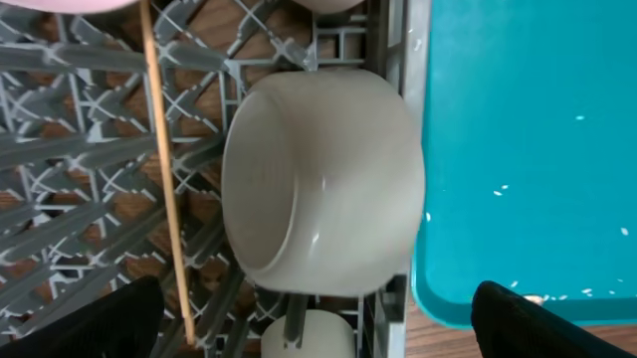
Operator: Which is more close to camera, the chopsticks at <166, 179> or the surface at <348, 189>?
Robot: The surface at <348, 189> is closest.
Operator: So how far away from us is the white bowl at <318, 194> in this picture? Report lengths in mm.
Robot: Roughly 116 millimeters from the viewpoint.
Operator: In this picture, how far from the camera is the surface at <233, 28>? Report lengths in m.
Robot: It's about 0.22 meters away.
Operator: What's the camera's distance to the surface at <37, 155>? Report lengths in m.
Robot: Roughly 0.19 meters from the viewpoint.
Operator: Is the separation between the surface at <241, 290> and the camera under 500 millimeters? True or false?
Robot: true
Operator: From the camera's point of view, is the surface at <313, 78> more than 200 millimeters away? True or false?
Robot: false
